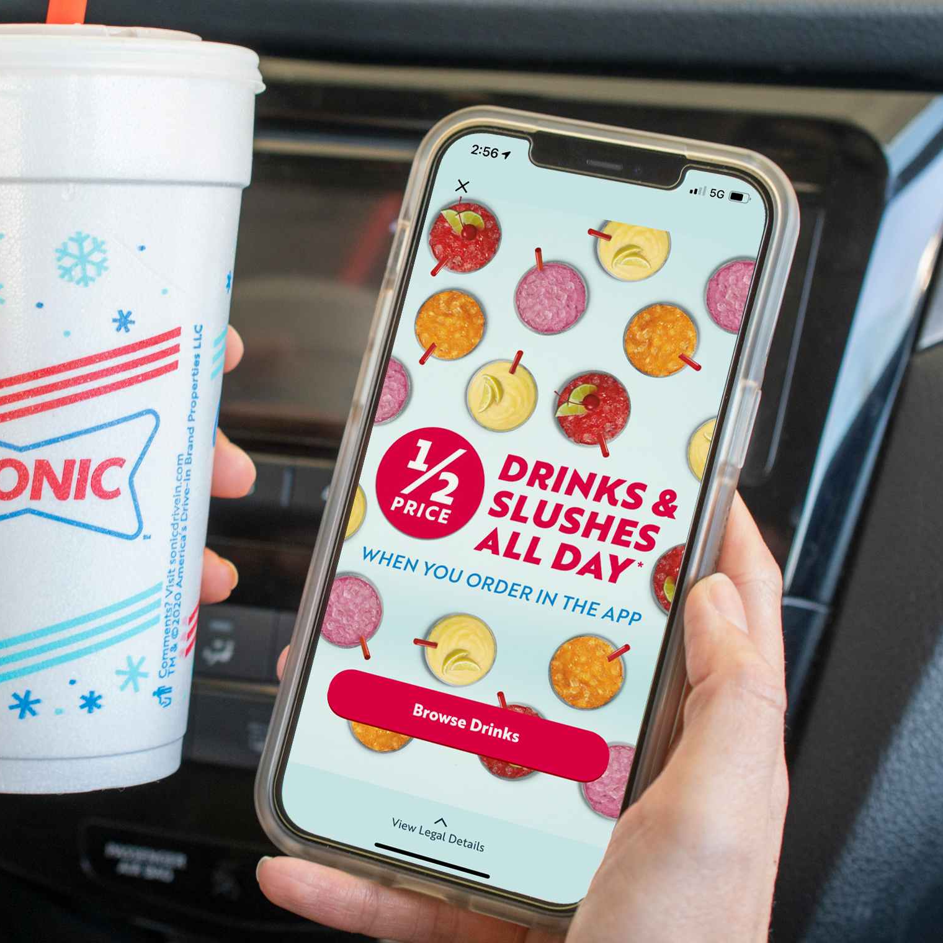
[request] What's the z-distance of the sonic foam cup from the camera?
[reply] The sonic foam cup sits about 38.8 cm away.
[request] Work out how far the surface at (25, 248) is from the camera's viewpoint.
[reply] 38.2 cm or so.
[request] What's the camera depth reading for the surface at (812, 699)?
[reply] Estimated at 47.1 cm.
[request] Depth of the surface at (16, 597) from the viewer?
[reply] Looks like 40.2 cm.
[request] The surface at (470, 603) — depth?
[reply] Roughly 44.4 cm from the viewpoint.
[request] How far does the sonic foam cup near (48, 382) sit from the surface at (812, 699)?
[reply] Roughly 21.7 cm in a straight line.
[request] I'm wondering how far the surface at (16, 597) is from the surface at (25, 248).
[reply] About 7.6 cm, straight-line.
